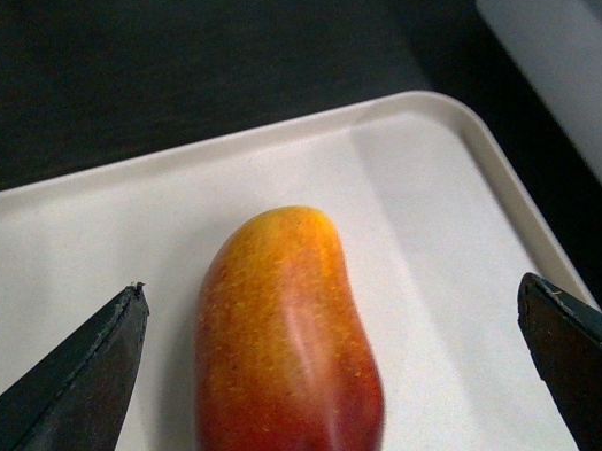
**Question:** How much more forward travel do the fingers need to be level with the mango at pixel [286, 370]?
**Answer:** About 1.6 centimeters along the axis.

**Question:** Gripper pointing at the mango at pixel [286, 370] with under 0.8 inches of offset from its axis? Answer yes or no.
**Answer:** No

